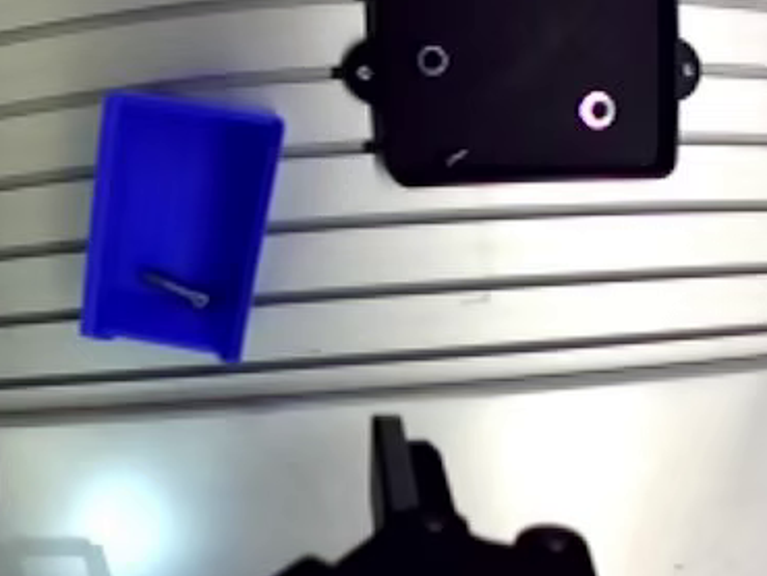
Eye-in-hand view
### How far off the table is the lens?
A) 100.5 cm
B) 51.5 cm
B

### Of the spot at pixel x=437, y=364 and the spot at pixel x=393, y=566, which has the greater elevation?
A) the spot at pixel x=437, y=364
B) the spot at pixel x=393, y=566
B

